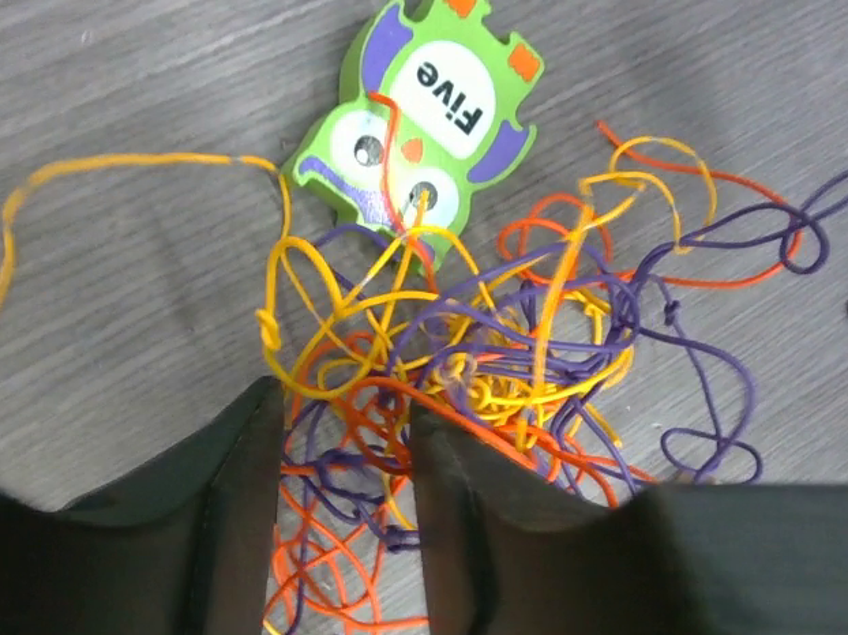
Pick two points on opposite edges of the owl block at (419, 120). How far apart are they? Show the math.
Physical size: about 6.4 cm
Edges: (338, 217), (493, 34)
Size in the image = sqrt((493 - 338)^2 + (217 - 34)^2) = 240 px
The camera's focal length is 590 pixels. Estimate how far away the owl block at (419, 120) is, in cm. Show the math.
Distance from the camera = focal length * physical size / size in the image = 590 * 6.4 / 240 = 15.7 cm
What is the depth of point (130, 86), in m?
0.15
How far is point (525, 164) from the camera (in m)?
0.19
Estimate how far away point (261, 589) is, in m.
0.11
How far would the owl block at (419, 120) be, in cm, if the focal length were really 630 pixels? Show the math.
Distance from the camera = focal length * physical size / size in the image = 630 * 6.4 / 240 = 16.8 cm
